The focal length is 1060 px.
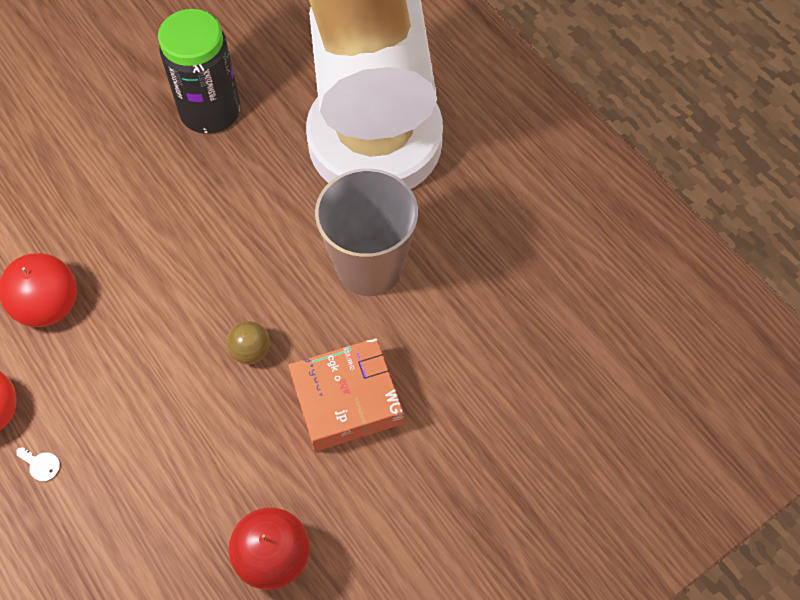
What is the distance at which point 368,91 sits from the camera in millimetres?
928

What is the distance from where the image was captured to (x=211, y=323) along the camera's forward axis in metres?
1.007

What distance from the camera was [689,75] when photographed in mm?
2224

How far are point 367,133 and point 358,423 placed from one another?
0.881ft

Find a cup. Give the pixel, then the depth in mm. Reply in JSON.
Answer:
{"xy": [367, 227], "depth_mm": 1027}

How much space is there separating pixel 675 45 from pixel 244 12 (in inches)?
52.83

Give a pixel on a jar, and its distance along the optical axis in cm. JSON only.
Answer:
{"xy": [199, 70], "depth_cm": 100.8}

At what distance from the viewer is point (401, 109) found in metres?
0.957

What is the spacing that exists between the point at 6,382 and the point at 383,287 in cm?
34.9

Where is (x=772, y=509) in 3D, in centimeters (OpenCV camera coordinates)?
(32.5, 18.3, 92.6)

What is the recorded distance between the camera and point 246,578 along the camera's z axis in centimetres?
85.8

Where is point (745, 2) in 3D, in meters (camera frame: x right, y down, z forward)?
(0.754, -0.649, 2.312)

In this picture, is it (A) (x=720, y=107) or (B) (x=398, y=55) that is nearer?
(B) (x=398, y=55)

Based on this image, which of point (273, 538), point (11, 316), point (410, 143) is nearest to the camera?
point (273, 538)

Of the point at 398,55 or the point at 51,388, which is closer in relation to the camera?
the point at 398,55

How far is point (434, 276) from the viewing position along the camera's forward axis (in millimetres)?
1029

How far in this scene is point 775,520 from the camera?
1.803 metres

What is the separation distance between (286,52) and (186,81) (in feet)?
0.542

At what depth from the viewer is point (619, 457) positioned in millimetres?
947
